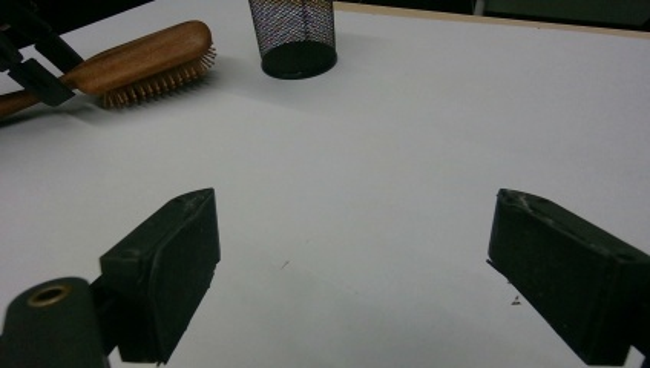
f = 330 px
- depth of the surface at <640, 118>
Answer in centimeters. Number only.
= 25.0
- If you measured straight from the surface at <224, 197> to the surface at <80, 250> with a ruler, what would you get in centimeters? Number only.
= 9.2
- Which one is farther, camera-wise: the surface at <506, 138> or the surface at <49, 86>?
= surface at <49, 86>
- Find the depth of the surface at <374, 198>. Answer in centimeters. Number only.
= 21.5
- What's the distance to the surface at <224, 197> from the camera position in centimeters? Number only.
= 22.8
- The surface at <92, 229> — depth in centimeters? Number only.
= 21.6
